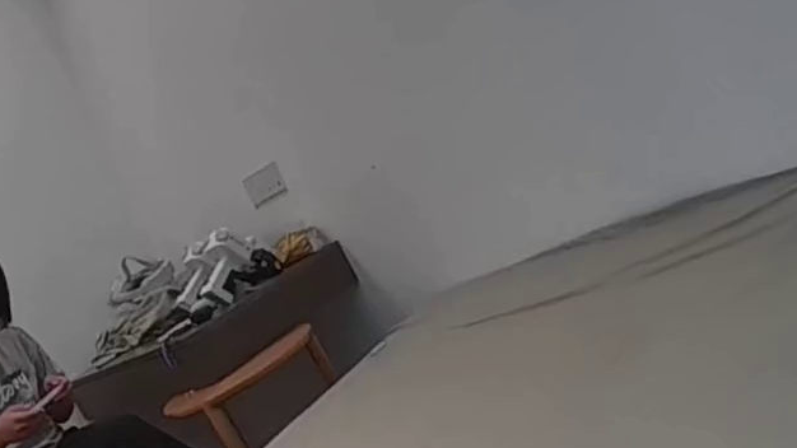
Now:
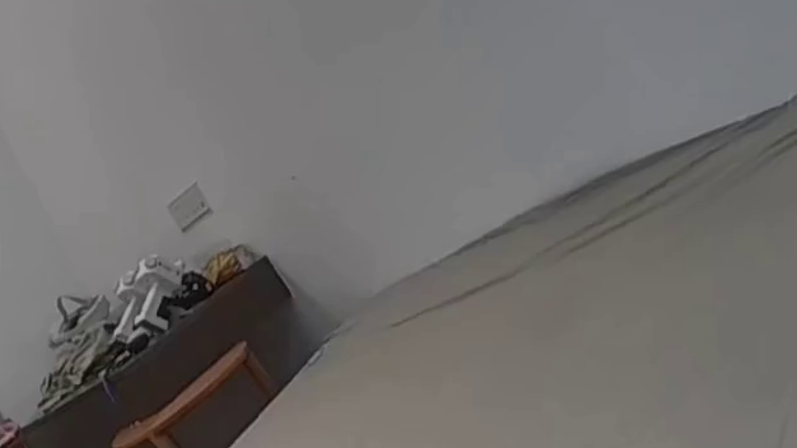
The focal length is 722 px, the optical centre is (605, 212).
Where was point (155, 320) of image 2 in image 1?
[221, 292]
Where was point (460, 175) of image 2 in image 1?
[542, 182]
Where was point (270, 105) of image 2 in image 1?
[358, 92]
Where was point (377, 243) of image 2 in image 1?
[451, 241]
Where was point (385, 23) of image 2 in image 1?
[482, 24]
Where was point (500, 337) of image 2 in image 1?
[575, 355]
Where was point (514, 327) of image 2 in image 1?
[590, 346]
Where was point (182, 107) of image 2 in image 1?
[268, 85]
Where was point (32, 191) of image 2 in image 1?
[107, 150]
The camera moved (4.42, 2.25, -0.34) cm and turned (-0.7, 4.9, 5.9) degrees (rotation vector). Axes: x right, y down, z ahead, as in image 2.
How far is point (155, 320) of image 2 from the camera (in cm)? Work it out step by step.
Same point in image 1: (221, 292)
Lens distortion: too large to triangulate
Depth by eye ≈ 164.4 cm
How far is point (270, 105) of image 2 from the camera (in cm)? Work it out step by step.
Same point in image 1: (358, 92)
Lens distortion: too large to triangulate
Depth by eye ≈ 176.9 cm
